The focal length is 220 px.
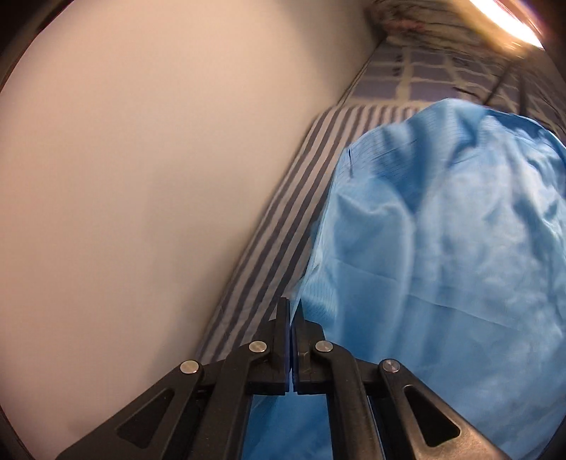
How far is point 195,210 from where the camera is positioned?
29.9cm

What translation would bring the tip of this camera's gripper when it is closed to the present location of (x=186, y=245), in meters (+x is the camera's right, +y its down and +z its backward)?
(-0.145, -0.036, -0.171)

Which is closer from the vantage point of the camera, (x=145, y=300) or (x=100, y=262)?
(x=100, y=262)

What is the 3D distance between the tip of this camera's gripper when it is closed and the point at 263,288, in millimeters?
193

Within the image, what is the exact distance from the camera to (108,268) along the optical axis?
0.207 m

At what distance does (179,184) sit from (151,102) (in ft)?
0.415

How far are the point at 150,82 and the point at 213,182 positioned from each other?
0.612ft

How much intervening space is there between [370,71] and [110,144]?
0.743 m

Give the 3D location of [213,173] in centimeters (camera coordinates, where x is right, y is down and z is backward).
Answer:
(-10.8, -10.8, -30.9)

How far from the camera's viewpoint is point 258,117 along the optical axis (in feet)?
1.141

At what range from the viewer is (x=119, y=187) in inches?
7.95

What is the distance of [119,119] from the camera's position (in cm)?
17.3

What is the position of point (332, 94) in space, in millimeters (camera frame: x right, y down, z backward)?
(142, -438, -515)

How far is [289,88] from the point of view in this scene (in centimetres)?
38.3

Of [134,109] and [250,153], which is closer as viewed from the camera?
[134,109]

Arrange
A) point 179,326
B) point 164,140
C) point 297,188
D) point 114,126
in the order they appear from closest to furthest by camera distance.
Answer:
point 114,126 < point 164,140 < point 179,326 < point 297,188

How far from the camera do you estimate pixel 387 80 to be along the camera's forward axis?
1.454ft

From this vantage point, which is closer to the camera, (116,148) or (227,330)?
(116,148)

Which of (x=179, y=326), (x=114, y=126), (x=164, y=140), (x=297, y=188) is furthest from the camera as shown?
(x=297, y=188)

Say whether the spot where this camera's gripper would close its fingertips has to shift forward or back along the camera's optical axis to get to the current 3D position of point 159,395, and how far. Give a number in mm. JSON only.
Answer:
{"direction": "back", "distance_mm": 83}

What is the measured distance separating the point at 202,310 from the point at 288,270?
0.168 meters

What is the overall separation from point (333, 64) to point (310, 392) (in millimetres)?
750

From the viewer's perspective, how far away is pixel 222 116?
0.958 feet

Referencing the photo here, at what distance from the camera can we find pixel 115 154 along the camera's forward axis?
0.185 m

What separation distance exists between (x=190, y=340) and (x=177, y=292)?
9.8 centimetres

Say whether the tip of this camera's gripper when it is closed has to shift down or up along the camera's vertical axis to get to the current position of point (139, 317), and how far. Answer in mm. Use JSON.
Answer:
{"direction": "down", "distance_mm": 68}

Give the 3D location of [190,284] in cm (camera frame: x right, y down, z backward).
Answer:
(-14.7, 6.3, -31.8)
